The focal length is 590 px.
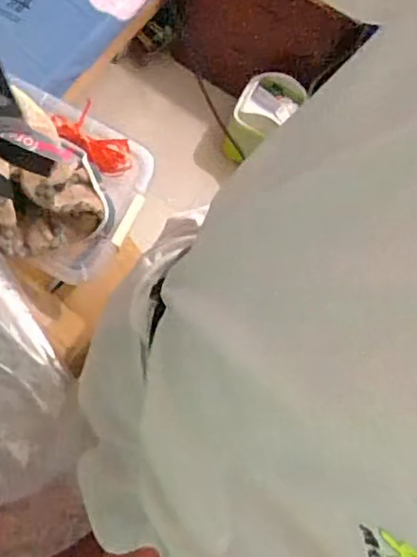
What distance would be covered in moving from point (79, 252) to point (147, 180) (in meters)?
0.152

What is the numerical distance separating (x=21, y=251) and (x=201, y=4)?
1.235 m

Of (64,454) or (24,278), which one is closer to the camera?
(64,454)

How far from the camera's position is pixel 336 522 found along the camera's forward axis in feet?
0.930

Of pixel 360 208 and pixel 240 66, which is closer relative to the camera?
pixel 360 208

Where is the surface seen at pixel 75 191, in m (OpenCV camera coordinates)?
(-0.185, -0.121, 0.804)

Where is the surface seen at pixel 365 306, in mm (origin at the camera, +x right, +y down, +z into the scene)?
(64, 8, 279)

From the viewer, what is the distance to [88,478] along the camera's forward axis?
598 millimetres

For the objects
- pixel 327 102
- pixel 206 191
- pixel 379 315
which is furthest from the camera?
pixel 206 191

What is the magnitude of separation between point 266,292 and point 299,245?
0.032m

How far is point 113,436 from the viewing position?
54.9cm

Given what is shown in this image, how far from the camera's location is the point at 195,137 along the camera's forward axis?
76.78 inches

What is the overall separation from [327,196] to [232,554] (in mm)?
189

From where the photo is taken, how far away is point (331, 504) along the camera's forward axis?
287 millimetres

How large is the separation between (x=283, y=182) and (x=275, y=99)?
52.65 inches

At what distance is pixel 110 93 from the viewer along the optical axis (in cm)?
183.1

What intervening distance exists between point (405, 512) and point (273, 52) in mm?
1861

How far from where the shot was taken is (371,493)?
0.265 meters

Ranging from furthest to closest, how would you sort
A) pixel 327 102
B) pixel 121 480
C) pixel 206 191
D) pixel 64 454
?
pixel 206 191
pixel 64 454
pixel 121 480
pixel 327 102

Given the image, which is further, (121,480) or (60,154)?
(60,154)

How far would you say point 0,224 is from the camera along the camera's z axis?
2.535 feet

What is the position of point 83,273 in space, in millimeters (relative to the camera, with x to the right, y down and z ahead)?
(-174, -10, 825)

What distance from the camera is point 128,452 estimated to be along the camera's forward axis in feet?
1.694
